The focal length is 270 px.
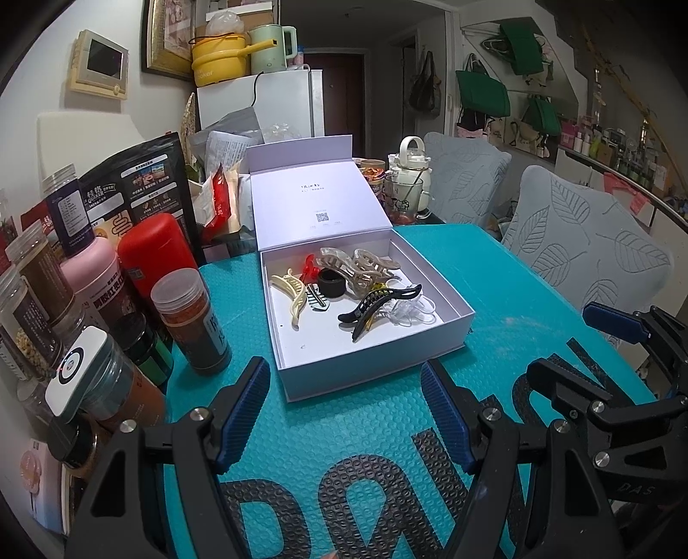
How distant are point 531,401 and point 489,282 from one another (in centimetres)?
22.3

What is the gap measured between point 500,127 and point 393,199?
1960mm

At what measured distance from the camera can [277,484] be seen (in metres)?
0.186

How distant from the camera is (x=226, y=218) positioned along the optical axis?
40.6cm

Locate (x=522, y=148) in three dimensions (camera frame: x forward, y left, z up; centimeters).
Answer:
(169.8, -160.8, 128.2)

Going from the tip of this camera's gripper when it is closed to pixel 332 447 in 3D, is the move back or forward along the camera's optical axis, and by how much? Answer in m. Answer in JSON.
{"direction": "forward", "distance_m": 0.086}

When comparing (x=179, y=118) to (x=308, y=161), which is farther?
(x=179, y=118)

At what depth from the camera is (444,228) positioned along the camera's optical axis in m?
0.536

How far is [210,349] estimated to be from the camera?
0.261m

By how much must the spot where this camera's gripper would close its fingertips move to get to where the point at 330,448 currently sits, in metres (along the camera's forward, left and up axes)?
(0.086, 0.011, -0.113)

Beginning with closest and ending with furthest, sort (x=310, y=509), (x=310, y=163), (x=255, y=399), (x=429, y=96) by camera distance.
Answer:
(x=255, y=399), (x=310, y=509), (x=310, y=163), (x=429, y=96)

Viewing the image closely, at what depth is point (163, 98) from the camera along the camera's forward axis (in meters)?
0.551

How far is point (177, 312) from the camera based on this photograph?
0.218 meters

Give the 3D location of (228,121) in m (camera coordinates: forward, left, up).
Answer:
(0.504, 0.278, 0.415)

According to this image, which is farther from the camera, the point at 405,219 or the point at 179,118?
the point at 179,118

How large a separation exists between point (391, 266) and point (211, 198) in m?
0.342

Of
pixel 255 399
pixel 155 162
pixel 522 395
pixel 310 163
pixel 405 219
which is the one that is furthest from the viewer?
pixel 405 219

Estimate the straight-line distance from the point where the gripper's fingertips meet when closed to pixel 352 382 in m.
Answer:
0.149

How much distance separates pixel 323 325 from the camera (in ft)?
1.115

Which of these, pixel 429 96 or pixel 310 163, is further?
pixel 429 96

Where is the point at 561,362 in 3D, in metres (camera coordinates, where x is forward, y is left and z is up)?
(0.265, -0.305, -0.099)

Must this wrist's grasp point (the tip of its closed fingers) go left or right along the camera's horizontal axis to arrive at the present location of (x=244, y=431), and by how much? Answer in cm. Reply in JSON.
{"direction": "left", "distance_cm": 3.5}

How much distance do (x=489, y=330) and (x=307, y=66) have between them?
120.0 centimetres

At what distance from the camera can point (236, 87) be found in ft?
2.390

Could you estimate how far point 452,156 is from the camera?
82.8 cm

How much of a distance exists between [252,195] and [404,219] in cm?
32.7

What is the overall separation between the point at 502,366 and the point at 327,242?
309 mm
